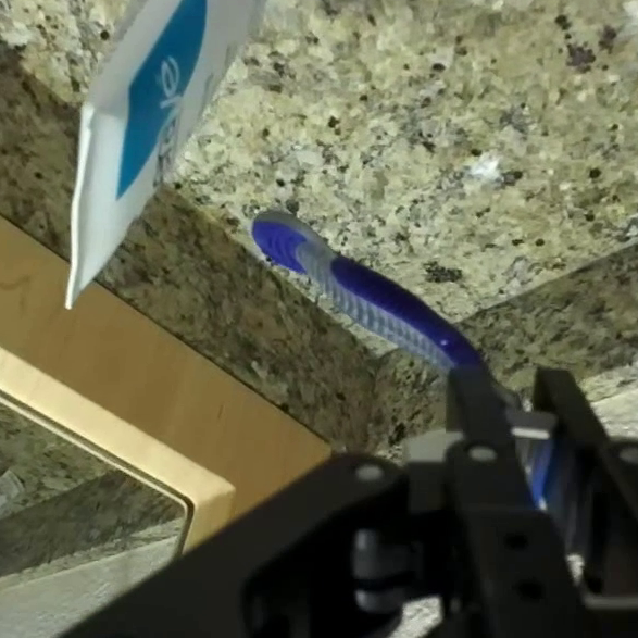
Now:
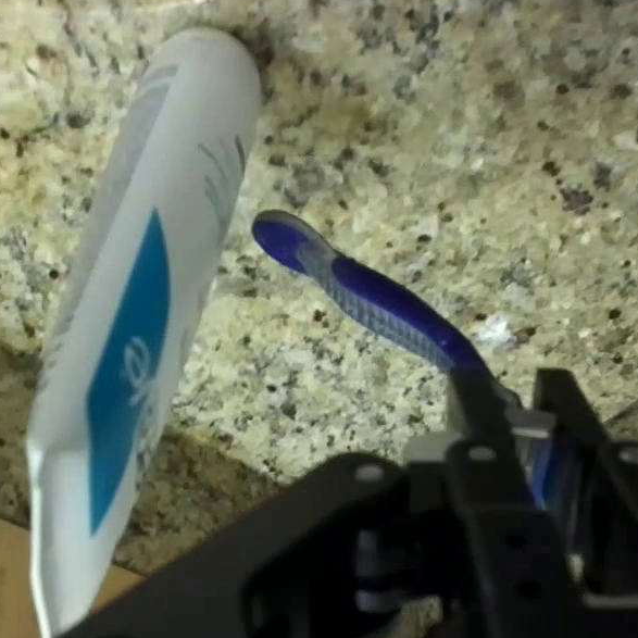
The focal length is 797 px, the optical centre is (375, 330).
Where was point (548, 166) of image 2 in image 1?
[560, 20]
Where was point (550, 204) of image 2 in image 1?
[556, 57]
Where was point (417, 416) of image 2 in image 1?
[404, 235]
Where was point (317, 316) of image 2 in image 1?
[331, 123]
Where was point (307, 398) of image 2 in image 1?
[310, 198]
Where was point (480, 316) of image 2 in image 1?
[476, 152]
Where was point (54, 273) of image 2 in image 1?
[105, 34]
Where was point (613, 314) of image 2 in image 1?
[593, 173]
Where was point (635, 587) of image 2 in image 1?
on the gripper
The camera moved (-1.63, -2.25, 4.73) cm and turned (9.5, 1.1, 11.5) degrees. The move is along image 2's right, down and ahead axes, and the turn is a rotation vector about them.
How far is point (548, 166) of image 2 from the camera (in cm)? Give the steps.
In image 1: (560, 20)
Lens distortion: small
With the camera's turn undone = (560, 20) rotated by (-9.5, -1.1, -11.5) degrees = (486, 137)
Parallax in x = 486 − 548 = -62 px
Pixels from centre = 486 − 375 = 111 px
Depth = (focal length × move right − pixels from centre × move ahead) ÷ parallax = (797 × (-1.63) − 111 × 4.73) ÷ (-62) = (-1299.11 − 525.03) ÷ (-62) = -1824.14 ÷ (-62) = 29.4 cm
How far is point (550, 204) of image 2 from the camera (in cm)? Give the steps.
In image 1: (556, 57)
Lens distortion: small
With the camera's turn undone = (556, 57) rotated by (-9.5, -1.1, -11.5) degrees = (490, 171)
Parallax in x = 490 − 550 = -60 px
Pixels from centre = 490 − 375 = 115 px
Depth = (focal length × move right − pixels from centre × move ahead) ÷ parallax = (797 × (-1.63) − 115 × 4.73) ÷ (-60) = (-1299.11 − 543.95) ÷ (-60) = -1843.06 ÷ (-60) = 30.7 cm
